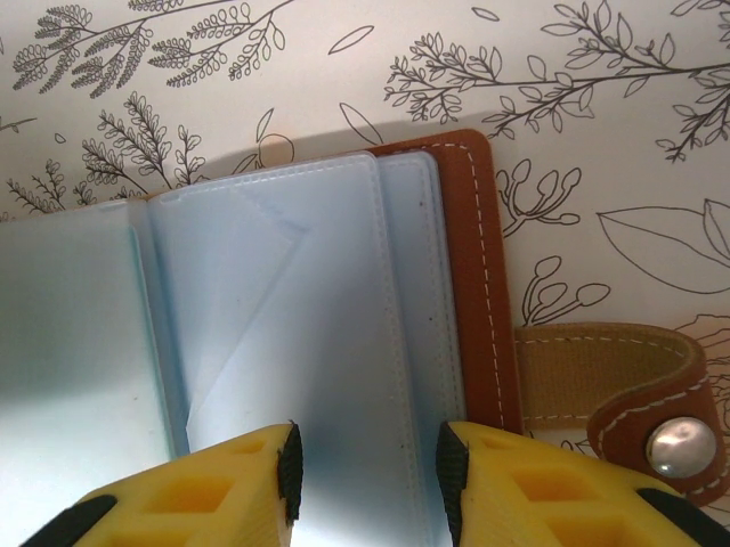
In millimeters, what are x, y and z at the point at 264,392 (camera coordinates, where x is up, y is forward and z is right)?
(-27, 101, -24)

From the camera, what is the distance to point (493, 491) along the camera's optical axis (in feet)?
0.208

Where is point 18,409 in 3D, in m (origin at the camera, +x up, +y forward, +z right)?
(-0.038, 0.123, -0.097)

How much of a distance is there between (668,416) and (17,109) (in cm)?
18.0

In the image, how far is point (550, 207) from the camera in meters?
0.087

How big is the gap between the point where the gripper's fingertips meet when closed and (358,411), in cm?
0.7

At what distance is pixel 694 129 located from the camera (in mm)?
79

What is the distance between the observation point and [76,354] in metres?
0.115

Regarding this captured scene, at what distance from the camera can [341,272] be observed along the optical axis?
0.300ft

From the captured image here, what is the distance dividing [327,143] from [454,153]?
1.15 inches

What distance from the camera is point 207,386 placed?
10.6cm

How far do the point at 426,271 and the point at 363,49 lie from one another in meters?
0.050

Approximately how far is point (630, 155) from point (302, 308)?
7.1 cm

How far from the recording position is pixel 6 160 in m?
0.131

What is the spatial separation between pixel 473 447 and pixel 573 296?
0.035 m

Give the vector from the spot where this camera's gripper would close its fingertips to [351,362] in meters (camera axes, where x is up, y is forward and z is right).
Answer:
(0.017, 0.000, -0.005)

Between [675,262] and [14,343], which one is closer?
[675,262]

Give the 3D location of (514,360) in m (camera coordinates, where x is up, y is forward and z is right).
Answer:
(-0.018, 0.090, 0.030)

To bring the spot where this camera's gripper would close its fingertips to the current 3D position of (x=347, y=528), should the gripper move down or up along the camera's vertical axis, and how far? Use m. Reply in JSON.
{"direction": "down", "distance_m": 0.022}

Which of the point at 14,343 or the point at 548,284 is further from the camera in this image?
the point at 14,343

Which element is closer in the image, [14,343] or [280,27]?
[280,27]

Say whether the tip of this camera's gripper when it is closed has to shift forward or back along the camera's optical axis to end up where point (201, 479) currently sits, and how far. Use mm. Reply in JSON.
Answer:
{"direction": "back", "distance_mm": 23}

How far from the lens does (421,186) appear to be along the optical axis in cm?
8.8

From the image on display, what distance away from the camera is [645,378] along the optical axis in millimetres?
84
